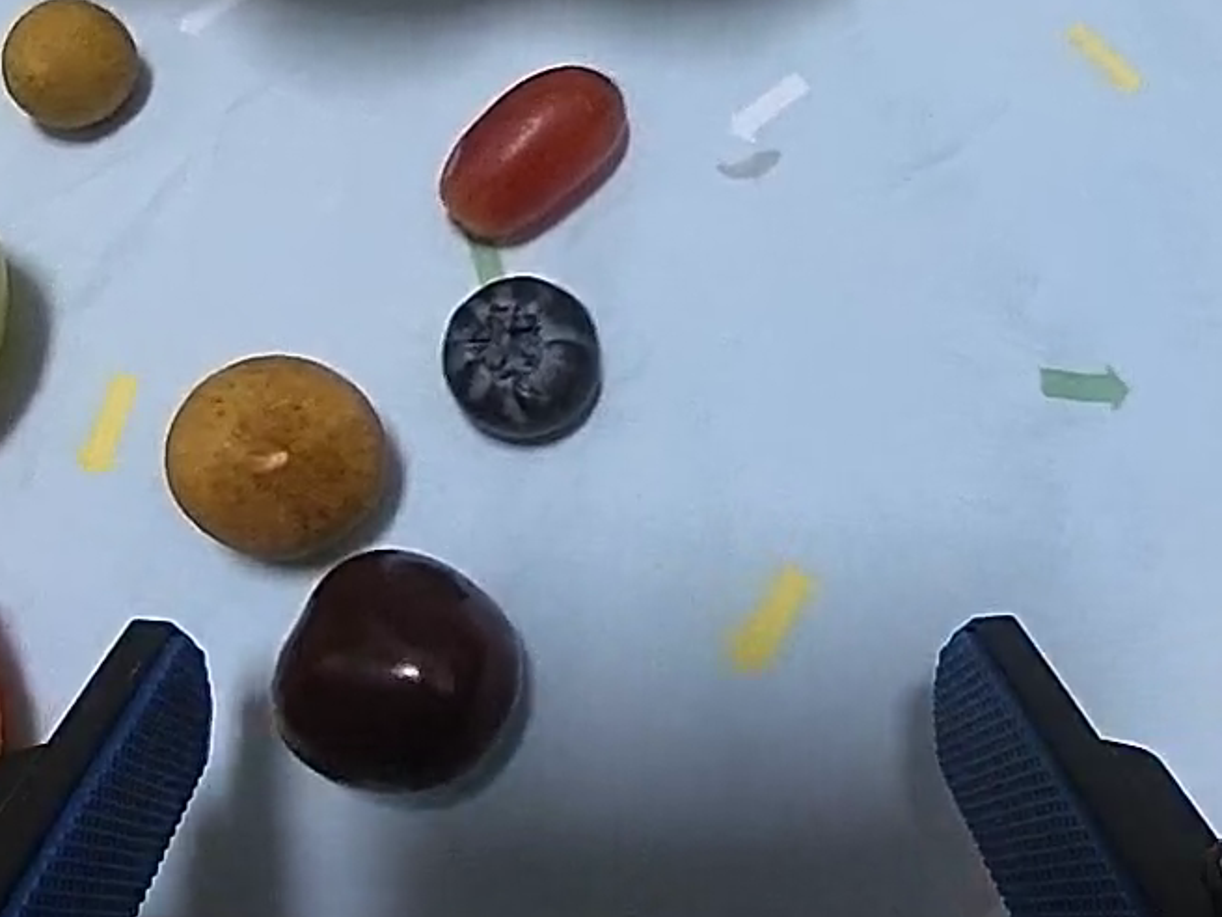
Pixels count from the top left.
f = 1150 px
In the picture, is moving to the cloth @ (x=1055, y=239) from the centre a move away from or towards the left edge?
away from

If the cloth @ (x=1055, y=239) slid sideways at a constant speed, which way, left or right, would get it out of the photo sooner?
right

